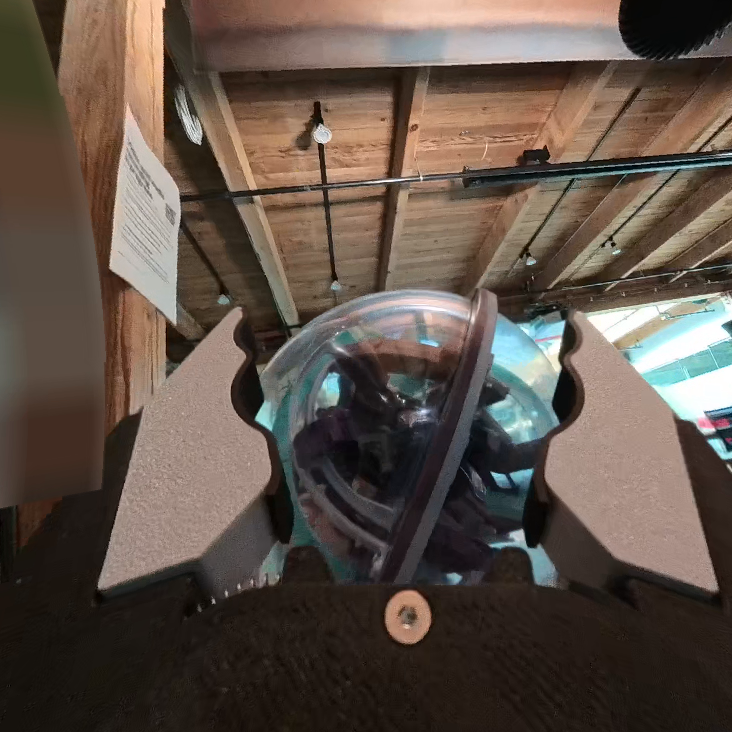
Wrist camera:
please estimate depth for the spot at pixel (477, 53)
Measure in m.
~1.361 meters.
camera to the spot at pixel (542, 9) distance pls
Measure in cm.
~163.4 centimeters.
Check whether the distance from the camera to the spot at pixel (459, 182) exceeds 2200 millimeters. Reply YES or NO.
YES.
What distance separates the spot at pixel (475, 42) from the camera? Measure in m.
~1.381 meters.
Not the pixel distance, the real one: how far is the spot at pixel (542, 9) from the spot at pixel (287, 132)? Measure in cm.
~182.1 centimeters.
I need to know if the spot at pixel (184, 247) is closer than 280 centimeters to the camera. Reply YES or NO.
NO.
